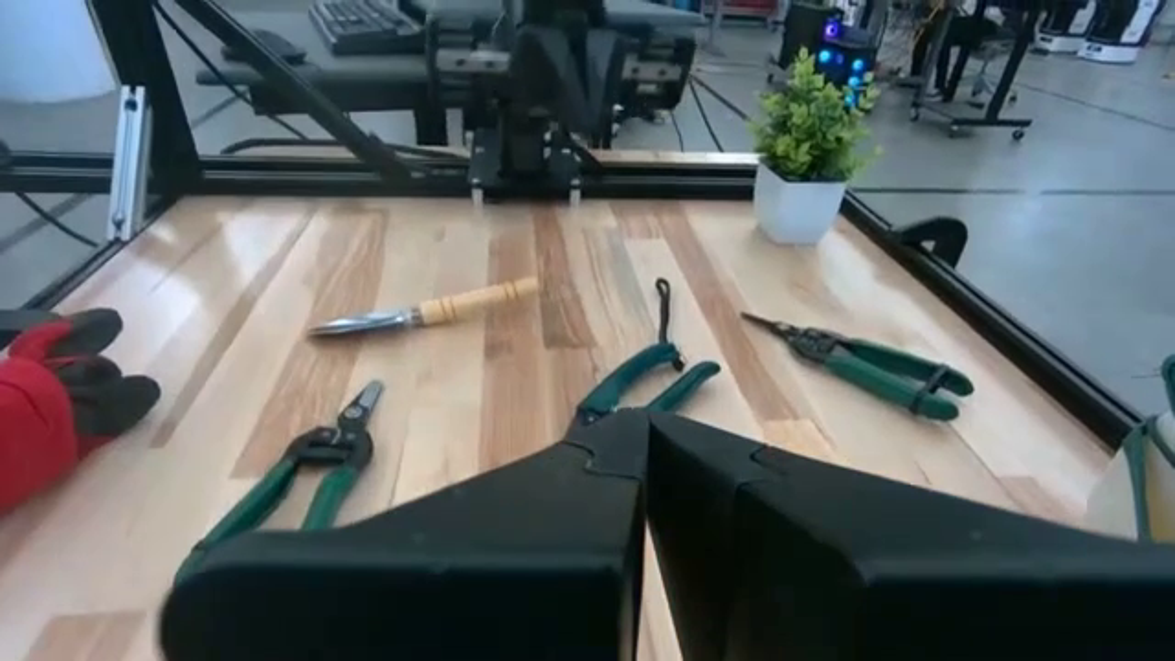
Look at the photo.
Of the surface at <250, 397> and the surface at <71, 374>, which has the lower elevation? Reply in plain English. Of the surface at <250, 397> and the surface at <71, 374>, the surface at <250, 397> is lower.
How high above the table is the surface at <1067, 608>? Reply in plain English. The surface at <1067, 608> is 220 millimetres above the table.
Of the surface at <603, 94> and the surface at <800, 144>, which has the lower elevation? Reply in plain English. The one that's lower is the surface at <800, 144>.
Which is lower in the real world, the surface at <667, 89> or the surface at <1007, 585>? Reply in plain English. The one that's lower is the surface at <667, 89>.
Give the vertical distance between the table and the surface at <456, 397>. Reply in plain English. Measured up from the table, the surface at <456, 397> is at 0 millimetres.
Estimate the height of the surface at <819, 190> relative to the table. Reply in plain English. Relative to the table, the height of the surface at <819, 190> is 62 millimetres.
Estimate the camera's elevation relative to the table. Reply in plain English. The lens's height over the table is 257 millimetres.
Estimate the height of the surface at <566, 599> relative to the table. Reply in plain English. The surface at <566, 599> is 220 millimetres above the table.
